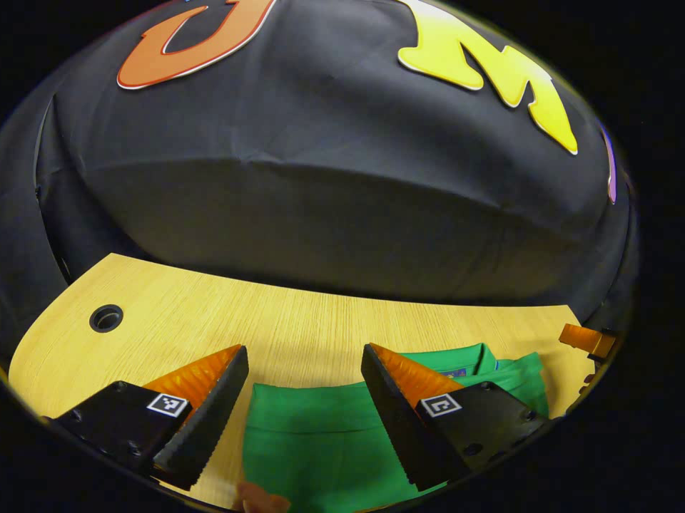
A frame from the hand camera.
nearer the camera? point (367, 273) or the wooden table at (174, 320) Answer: the wooden table at (174, 320)
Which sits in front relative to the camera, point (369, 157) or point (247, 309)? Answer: point (369, 157)
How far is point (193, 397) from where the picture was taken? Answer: 6.5 centimetres
